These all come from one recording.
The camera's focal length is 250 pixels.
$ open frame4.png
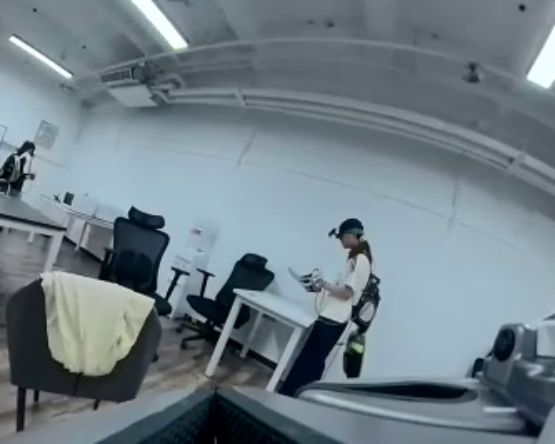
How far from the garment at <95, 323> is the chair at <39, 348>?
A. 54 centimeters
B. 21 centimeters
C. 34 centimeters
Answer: B
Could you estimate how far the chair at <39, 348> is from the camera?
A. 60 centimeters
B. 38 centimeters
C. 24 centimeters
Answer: B
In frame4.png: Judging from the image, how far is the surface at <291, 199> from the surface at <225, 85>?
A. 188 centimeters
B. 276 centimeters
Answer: A
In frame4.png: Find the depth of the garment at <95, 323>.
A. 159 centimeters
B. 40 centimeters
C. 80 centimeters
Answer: B
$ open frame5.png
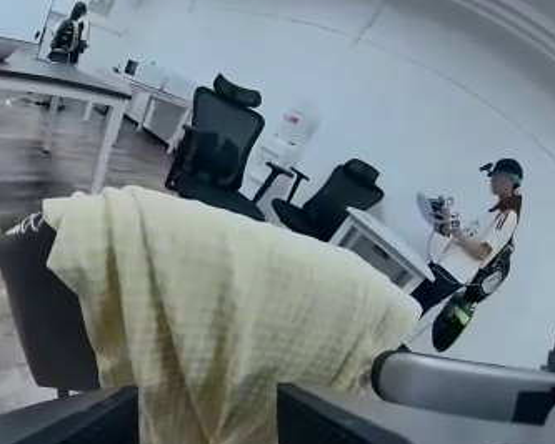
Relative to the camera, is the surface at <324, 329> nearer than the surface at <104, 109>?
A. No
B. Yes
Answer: B
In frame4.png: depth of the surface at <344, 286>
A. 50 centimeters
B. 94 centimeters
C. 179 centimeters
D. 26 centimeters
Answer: C
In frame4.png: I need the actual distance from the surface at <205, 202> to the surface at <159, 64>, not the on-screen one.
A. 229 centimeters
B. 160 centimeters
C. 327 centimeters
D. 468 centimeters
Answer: A
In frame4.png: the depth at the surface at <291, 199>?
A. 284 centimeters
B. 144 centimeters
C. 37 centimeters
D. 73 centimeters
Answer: A
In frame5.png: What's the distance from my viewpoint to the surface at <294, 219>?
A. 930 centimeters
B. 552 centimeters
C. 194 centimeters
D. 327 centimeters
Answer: C
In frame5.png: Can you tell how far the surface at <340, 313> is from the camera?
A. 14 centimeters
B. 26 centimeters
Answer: A
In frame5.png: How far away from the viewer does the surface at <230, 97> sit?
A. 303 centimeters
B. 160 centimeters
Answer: B
